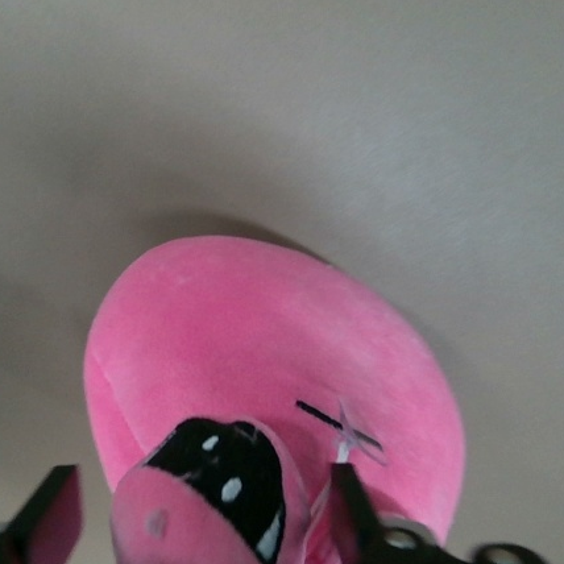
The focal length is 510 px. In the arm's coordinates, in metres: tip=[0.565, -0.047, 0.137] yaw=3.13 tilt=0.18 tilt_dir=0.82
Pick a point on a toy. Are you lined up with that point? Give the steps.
Toy: at (248, 368)
Going straight down, the gripper lands at: (244, 342)
Gap right in the image ≈ 0.014 m
Gap up in the image ≈ 0.034 m (as if seen from straight overhead; perspective puts the point's pixel below the landing spot)
Image right, in the arm's axes = (cos(yaw), sin(yaw)) = (cos(3.13), sin(3.13)) = (-1.000, 0.012)
Image up, in the arm's axes = (-sin(yaw), cos(yaw)) = (-0.012, -1.000)
Move = gap right × image right + gap up × image up = 0.014 × (-1.000, 0.012) + 0.034 × (-0.012, -1.000) = (-0.014, -0.034) m
Target = tip + move = (0.565, -0.047) + (-0.014, -0.034) = (0.551, -0.081) m
Distance to move = √((-0.014)² + (-0.034)²) = 0.037 m
Lined up (within 0.02 m)? 0.037 ≥ 0.02, so no
